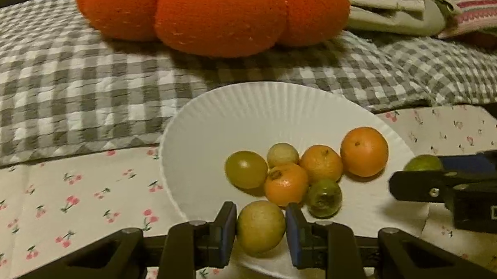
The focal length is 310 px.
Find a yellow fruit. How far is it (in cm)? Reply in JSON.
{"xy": [261, 227], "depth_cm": 14.0}
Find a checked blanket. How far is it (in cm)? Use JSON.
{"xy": [39, 92], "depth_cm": 23.4}
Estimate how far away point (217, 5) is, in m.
0.248
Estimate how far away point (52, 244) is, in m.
0.176
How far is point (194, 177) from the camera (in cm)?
20.5
